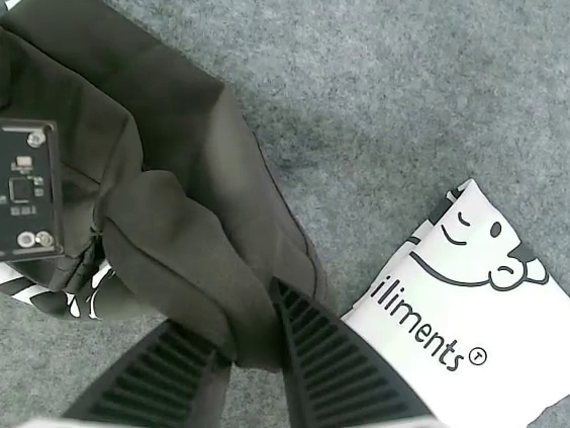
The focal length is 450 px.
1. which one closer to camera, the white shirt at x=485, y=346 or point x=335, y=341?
Point x=335, y=341 is closer to the camera.
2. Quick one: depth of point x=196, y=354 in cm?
It's about 10.0cm away.
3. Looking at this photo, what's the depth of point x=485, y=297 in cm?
That's 30.6cm.
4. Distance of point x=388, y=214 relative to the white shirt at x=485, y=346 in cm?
11.1cm
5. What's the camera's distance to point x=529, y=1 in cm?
I'd say 30.9cm.
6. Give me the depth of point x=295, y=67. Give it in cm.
The depth is 28.2cm.
